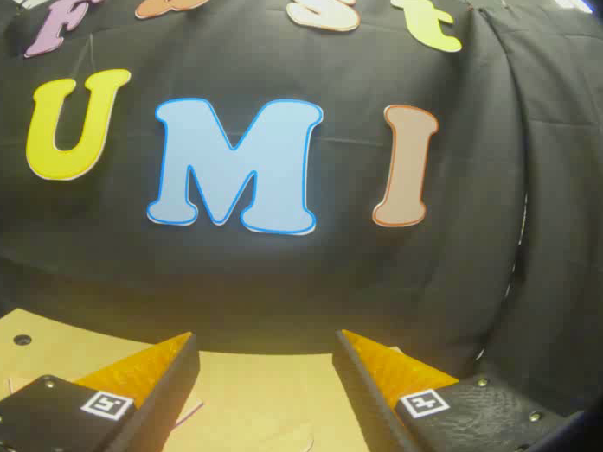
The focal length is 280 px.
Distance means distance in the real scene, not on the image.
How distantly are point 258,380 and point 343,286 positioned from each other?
303mm

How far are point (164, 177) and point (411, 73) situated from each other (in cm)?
61.4

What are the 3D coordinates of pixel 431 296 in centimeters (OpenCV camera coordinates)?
(32.1, 19.3, 60.7)

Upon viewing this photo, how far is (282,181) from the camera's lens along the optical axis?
52.6 cm

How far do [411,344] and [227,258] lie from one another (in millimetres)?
550

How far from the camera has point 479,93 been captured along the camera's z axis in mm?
537

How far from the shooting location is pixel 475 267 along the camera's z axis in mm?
601

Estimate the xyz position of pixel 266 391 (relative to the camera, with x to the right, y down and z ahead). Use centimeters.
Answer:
(-5.9, 39.1, 47.6)

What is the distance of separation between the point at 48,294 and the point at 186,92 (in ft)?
2.278

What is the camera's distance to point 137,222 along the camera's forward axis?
0.517 meters

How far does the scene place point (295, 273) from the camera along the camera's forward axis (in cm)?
56.7

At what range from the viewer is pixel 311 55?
500 mm

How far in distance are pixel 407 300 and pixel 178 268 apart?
53.5 cm

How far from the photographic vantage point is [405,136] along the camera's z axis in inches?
20.58

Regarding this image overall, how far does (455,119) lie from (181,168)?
62.9 centimetres

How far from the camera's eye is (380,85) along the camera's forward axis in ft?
1.694

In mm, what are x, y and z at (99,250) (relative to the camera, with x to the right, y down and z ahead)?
(-458, 68, 512)

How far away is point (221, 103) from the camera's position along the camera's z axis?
49.9 cm

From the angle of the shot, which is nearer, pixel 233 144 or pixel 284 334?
pixel 233 144

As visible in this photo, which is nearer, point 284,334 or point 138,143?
point 138,143
